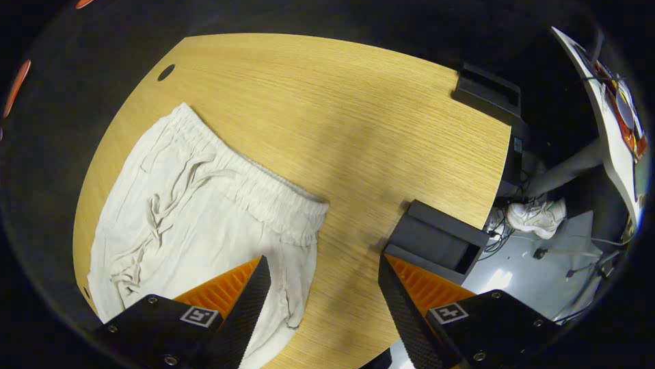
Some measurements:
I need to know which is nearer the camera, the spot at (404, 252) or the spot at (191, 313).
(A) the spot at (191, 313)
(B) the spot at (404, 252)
A
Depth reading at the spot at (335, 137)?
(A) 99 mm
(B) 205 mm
B
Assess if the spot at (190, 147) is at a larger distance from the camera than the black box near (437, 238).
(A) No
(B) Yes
B
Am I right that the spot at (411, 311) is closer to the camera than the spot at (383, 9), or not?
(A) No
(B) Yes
B
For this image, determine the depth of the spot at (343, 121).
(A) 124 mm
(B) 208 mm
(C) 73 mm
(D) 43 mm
B
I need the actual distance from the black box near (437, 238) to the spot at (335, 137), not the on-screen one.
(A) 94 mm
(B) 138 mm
B
